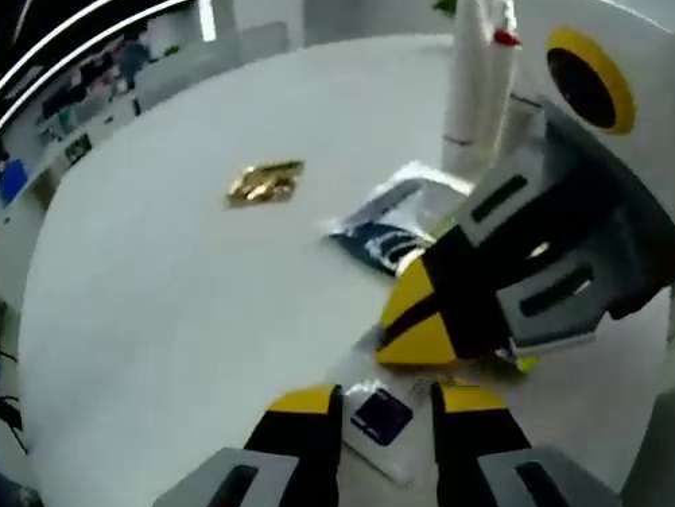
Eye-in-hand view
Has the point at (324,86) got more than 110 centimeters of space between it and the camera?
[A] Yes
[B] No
B

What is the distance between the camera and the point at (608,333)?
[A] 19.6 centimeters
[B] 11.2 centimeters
B

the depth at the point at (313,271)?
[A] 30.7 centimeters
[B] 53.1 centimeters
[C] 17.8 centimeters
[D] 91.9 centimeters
C

